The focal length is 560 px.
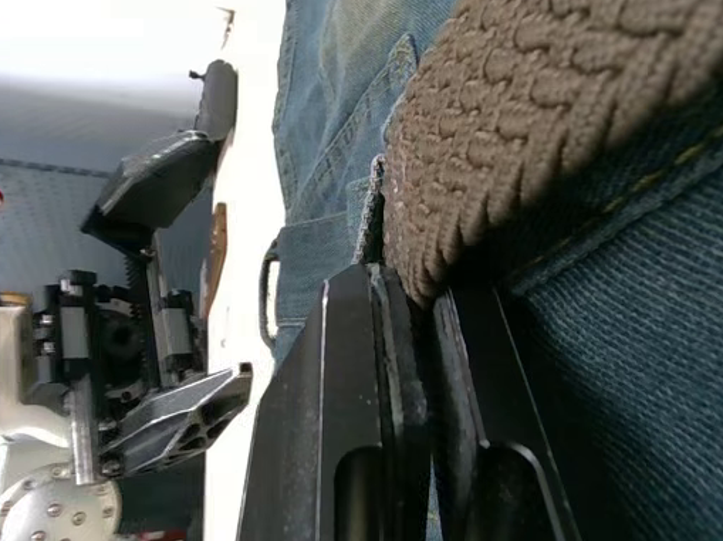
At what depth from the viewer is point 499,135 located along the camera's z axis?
0.217ft

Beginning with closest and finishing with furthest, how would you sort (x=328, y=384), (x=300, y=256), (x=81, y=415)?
(x=328, y=384) → (x=81, y=415) → (x=300, y=256)

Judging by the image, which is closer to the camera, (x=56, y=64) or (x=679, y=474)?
(x=679, y=474)

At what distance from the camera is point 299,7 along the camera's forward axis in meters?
0.385

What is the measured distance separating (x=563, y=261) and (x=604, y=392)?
0.062 feet

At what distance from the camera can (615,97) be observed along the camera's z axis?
5.4cm

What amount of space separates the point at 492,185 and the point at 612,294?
0.080 ft

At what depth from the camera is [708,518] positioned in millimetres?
64

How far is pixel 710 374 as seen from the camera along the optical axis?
6.5cm

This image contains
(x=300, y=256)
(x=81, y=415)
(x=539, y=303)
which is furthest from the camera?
(x=300, y=256)

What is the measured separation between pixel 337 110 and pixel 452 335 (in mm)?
220

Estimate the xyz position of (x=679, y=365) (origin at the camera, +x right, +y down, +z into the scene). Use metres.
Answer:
(0.039, 0.012, 0.068)

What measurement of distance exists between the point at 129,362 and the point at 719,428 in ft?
0.605

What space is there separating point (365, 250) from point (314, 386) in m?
0.081

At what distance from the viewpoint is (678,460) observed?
6.8cm

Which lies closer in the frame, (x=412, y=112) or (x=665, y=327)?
(x=665, y=327)

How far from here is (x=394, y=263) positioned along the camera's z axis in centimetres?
9.1

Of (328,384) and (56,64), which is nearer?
(328,384)

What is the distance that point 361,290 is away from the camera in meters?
0.075

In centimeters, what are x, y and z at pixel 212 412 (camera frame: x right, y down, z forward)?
(-4.7, 4.4, 17.4)

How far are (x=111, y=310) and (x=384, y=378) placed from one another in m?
0.171

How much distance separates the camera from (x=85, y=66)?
0.902 m

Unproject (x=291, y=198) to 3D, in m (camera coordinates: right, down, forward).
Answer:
(-0.045, -0.047, 0.357)
